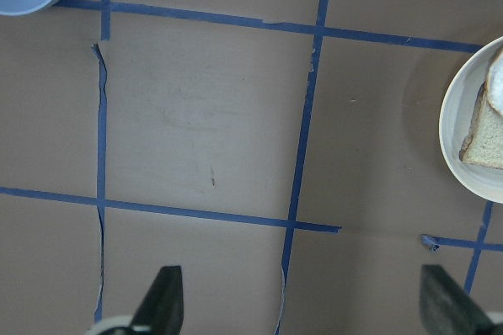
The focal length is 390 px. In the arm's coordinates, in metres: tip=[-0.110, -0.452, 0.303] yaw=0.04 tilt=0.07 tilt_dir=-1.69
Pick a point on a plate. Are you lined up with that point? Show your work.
Plate: pixel (494, 184)
Going straight down, the gripper lands at: (282, 135)
Error right in the image ≈ 0.250 m
Error up in the image ≈ -0.064 m
Image right, in the arm's axes = (cos(yaw), sin(yaw)) = (cos(0.04), sin(0.04)) = (0.999, 0.040)
Image up, in the arm's axes = (-sin(yaw), cos(yaw)) = (-0.040, 0.999)
Move = error right × image right + error up × image up = 0.250 × (0.999, 0.040) + (-0.064) × (-0.040, 0.999) = (0.252, -0.054) m
Target = tip + move = (-0.110, -0.452) + (0.252, -0.054) = (0.142, -0.506) m
Distance to move = √(0.252² + (-0.054)²) = 0.258 m
Lined up (within 0.02 m)? 0.258 ≥ 0.02, so no
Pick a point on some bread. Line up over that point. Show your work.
Bread: pixel (498, 142)
Going straight down, the gripper lands at: (282, 135)
Error right in the image ≈ 0.243 m
Error up in the image ≈ -0.011 m
Image right, in the arm's axes = (cos(yaw), sin(yaw)) = (cos(0.04), sin(0.04)) = (0.999, 0.040)
Image up, in the arm's axes = (-sin(yaw), cos(yaw)) = (-0.040, 0.999)
Move = error right × image right + error up × image up = 0.243 × (0.999, 0.040) + (-0.011) × (-0.040, 0.999) = (0.243, -0.001) m
Target = tip + move = (-0.110, -0.452) + (0.243, -0.001) = (0.133, -0.453) m
Distance to move = √(0.243² + (-0.001)²) = 0.243 m
Already lined up (within 0.02 m)? 0.243 ≥ 0.02, so no
